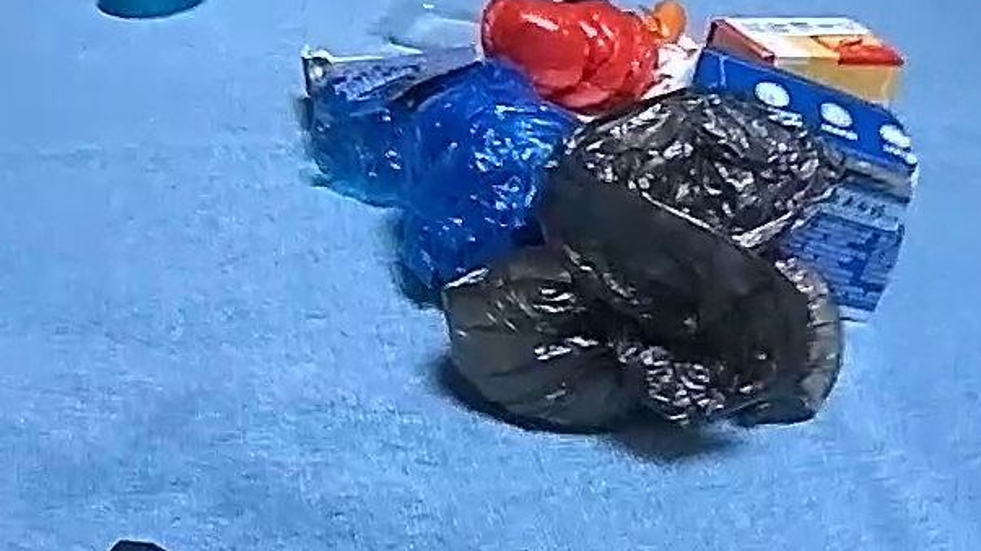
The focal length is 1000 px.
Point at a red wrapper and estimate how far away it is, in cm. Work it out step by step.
Pixel: (562, 34)
Edges: (482, 48), (661, 60)
Span in the image = sqrt((661 - 482)^2 + (60 - 48)^2) = 179 px
Physical span: about 7.1 cm
Depth = focal length * physical span / span in the image = 1000 * 7.1 / 179 = 39.7 cm
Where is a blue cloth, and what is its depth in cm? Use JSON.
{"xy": [43, 291], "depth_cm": 27.5}
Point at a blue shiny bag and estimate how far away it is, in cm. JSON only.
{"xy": [451, 160], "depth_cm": 29.2}
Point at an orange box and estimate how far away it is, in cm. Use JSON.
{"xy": [807, 44], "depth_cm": 41.4}
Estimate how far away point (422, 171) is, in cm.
30.1
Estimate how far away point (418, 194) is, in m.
0.301
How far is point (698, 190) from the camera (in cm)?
24.4
